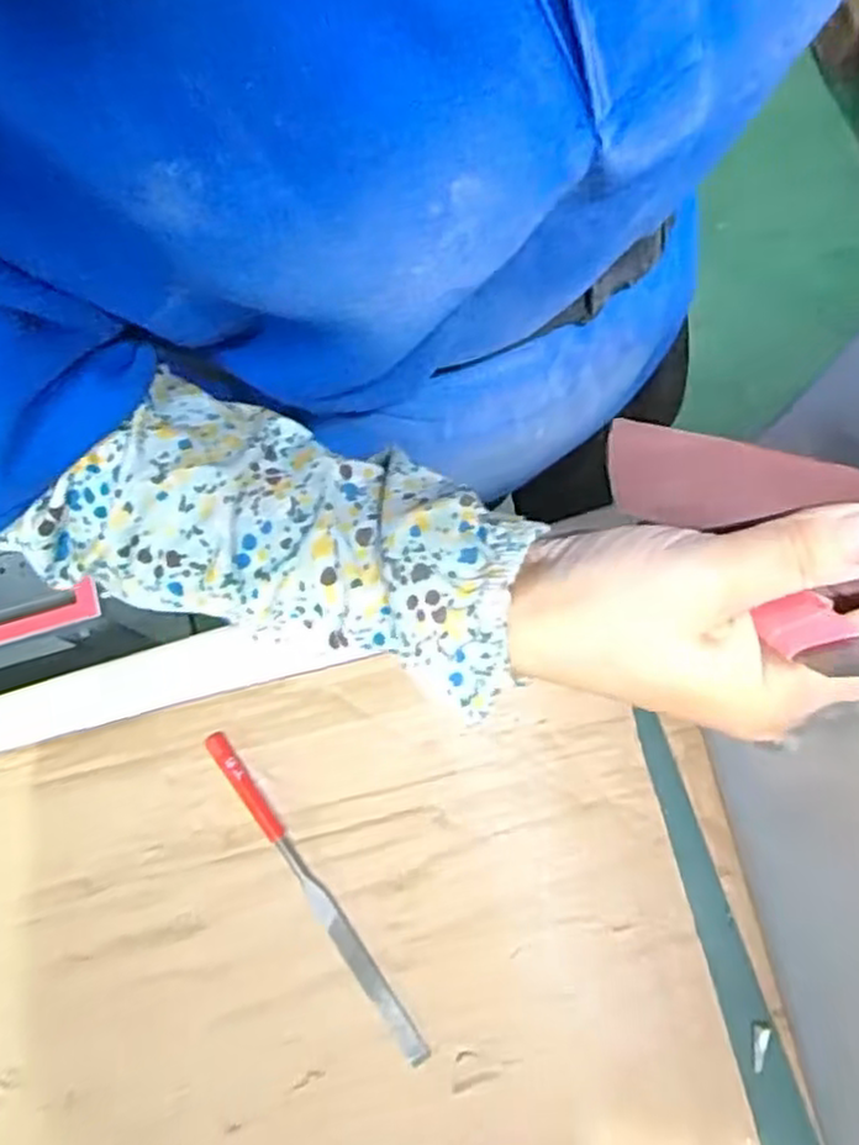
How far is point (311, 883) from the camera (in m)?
0.398
